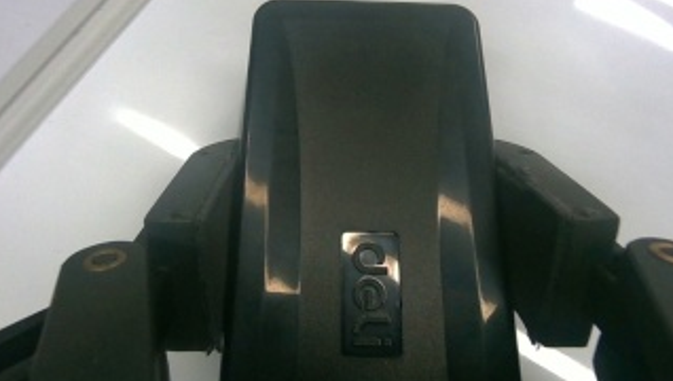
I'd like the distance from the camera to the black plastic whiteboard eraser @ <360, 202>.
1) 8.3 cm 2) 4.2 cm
1)
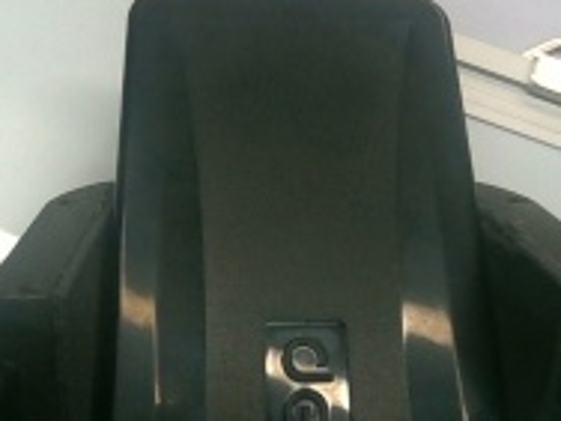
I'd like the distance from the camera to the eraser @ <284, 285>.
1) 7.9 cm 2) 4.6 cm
1)
